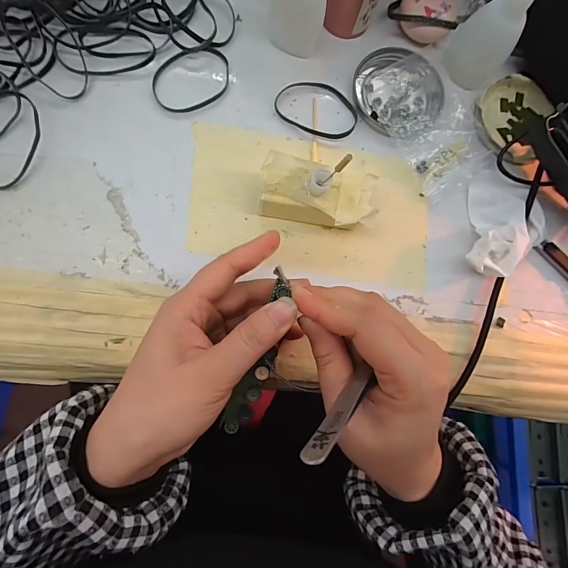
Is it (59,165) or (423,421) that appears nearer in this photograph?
(423,421)

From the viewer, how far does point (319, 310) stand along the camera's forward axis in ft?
0.572

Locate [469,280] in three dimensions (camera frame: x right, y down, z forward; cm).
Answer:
(15.3, -0.3, 28.0)

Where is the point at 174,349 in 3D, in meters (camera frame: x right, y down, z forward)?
(-0.057, 0.034, 0.175)

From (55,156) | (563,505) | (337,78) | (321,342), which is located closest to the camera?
(321,342)

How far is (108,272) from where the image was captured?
0.249m

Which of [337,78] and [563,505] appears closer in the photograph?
[337,78]

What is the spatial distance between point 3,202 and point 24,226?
0.023 metres

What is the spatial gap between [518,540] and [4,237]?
0.430 metres

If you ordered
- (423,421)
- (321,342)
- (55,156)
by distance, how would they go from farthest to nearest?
1. (55,156)
2. (321,342)
3. (423,421)

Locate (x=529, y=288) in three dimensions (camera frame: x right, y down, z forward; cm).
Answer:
(20.6, 0.4, 28.3)

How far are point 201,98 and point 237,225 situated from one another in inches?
4.39

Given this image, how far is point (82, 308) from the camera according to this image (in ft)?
0.790

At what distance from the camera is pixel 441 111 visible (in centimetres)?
29.0

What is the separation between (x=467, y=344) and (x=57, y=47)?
0.399 metres

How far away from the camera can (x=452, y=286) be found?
277 mm

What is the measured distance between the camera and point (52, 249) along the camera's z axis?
0.809 ft

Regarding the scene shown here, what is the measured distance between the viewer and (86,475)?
0.162 meters

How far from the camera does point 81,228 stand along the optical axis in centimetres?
25.3

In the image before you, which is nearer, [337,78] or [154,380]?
[154,380]

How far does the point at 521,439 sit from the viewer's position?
37.1cm

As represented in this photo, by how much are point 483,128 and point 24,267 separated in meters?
0.384

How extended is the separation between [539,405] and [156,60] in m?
0.415
